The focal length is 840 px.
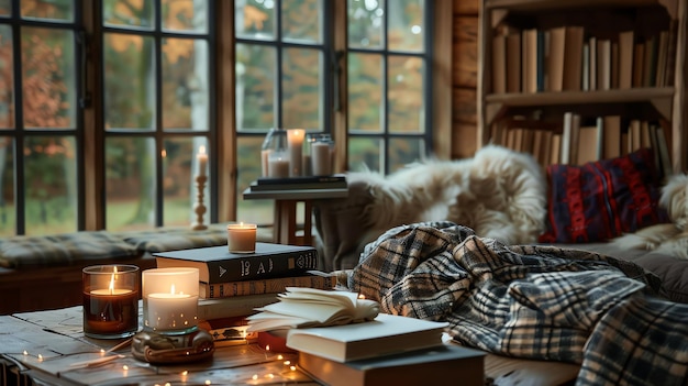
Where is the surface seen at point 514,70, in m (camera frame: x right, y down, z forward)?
(0.78, -0.56, 3.82)

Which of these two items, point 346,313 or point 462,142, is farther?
point 462,142

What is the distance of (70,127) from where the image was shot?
10.6 feet

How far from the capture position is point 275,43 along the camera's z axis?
12.0 feet

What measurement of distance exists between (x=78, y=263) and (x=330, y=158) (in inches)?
38.6

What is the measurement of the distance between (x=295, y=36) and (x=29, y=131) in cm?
123

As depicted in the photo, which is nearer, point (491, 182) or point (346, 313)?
point (346, 313)

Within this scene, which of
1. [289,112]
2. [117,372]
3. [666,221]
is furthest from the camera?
[289,112]

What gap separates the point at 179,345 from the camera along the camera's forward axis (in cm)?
128

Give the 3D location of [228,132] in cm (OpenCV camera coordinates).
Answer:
(-49, -26, 354)

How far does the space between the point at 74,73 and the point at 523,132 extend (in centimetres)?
192

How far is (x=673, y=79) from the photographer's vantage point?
3.39 meters

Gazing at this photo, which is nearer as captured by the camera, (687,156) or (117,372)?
(117,372)

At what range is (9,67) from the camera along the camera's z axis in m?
3.07

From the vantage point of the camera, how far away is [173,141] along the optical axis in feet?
11.3

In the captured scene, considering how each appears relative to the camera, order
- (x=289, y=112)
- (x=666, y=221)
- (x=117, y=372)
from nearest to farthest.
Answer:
(x=117, y=372)
(x=666, y=221)
(x=289, y=112)

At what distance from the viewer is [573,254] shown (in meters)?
1.54

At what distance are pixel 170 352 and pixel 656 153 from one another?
105 inches

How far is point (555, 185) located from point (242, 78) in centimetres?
139

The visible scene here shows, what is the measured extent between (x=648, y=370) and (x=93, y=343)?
88cm

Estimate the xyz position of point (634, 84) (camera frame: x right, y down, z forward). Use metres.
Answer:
(1.22, -0.46, 3.51)

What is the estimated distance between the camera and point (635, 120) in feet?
11.5

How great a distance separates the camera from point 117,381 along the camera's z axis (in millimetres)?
1175
